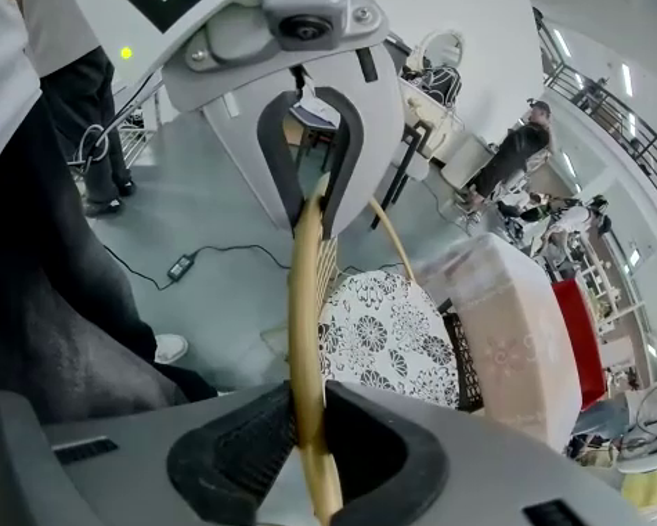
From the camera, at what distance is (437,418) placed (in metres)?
0.060

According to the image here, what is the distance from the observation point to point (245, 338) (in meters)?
0.755

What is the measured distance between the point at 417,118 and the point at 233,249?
1413mm

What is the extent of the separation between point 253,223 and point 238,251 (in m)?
0.193

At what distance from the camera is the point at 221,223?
973 mm

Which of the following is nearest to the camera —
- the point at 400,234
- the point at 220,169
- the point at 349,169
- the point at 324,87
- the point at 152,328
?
the point at 324,87

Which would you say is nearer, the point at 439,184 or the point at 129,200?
the point at 129,200

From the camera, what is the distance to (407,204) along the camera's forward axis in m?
1.940

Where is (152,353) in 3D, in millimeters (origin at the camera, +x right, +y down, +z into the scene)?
(-554, 282, 492)

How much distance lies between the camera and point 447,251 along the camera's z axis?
24.79 inches

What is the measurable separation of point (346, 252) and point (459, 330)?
2.458 ft

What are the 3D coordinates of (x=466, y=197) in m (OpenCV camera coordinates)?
(1.874, -0.904, 2.540)

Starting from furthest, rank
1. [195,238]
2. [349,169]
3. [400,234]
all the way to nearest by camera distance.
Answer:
[400,234] > [195,238] > [349,169]

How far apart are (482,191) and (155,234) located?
10.590ft

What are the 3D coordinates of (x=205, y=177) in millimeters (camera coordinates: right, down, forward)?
(-716, -517, 1074)

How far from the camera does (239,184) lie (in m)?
1.146

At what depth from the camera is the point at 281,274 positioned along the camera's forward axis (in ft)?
3.191

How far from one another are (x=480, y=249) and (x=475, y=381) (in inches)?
20.50

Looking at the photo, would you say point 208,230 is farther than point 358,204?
Yes

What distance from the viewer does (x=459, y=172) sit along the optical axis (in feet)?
8.744

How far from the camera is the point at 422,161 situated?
126.1 cm

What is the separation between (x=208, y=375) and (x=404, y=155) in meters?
1.358
